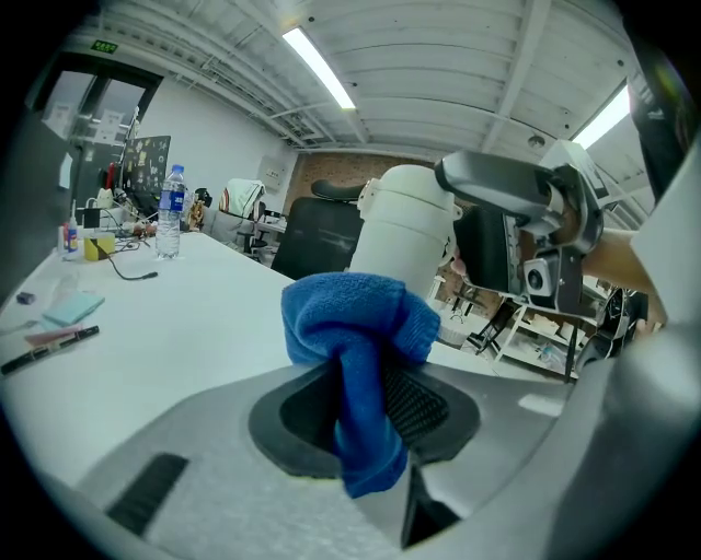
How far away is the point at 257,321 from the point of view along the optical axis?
222mm

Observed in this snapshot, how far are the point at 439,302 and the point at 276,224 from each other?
125.31 inches

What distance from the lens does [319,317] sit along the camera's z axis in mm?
84

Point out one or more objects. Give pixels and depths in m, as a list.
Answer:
- blue cloth (355, 327): 0.085 m

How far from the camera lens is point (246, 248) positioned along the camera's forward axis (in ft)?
4.178

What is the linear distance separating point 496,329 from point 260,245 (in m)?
3.863

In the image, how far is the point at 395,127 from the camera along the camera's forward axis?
209.9 centimetres

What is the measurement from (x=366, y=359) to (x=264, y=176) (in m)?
3.869

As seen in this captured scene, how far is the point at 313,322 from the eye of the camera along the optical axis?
8.5 centimetres

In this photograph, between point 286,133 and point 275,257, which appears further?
point 286,133

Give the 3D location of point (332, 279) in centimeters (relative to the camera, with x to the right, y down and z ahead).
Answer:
(-1.2, 0.1, 8.8)

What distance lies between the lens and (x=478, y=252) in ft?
0.448

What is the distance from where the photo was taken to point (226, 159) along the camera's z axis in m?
2.039

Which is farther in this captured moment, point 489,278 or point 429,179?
point 489,278

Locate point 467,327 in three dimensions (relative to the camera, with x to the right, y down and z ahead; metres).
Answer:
(1.268, 0.563, 1.627)

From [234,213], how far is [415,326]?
185.4 centimetres

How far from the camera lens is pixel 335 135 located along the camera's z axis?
8.718 feet

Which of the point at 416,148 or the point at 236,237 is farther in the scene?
the point at 416,148
